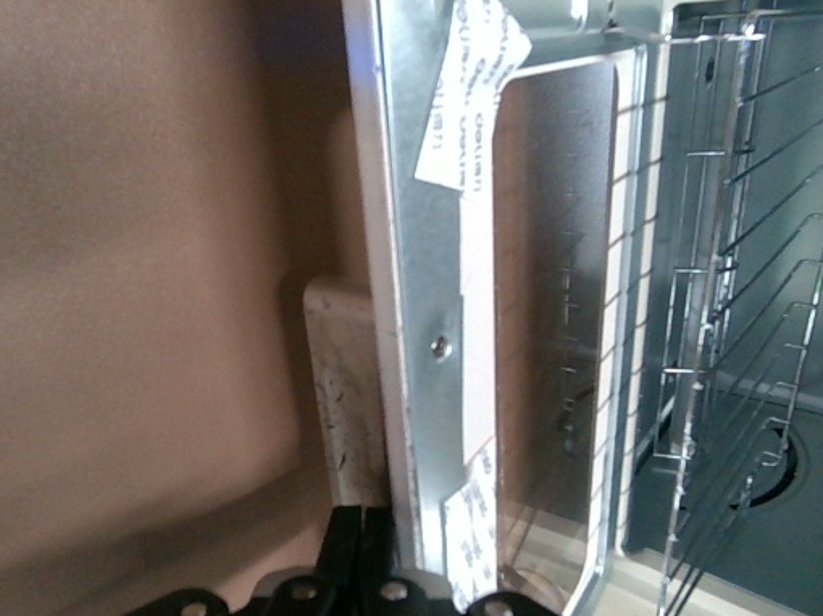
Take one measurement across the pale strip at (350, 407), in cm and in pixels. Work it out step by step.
Physical size ≈ 5.4 cm
Edge pixels: (333, 279), (365, 507)
Apparent size = √((365 - 333)² + (507 - 279)²) = 230 px
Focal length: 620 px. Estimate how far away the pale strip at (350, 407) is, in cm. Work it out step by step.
Distance = focal length · physical size / apparent size = 620 · 5.4 / 230 = 14.6 cm
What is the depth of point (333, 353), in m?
0.13
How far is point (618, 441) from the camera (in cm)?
26.9
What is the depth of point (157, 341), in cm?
12.9
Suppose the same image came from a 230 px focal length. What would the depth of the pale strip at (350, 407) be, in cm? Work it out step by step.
Distance = focal length · physical size / apparent size = 230 · 5.4 / 230 = 5.4 cm
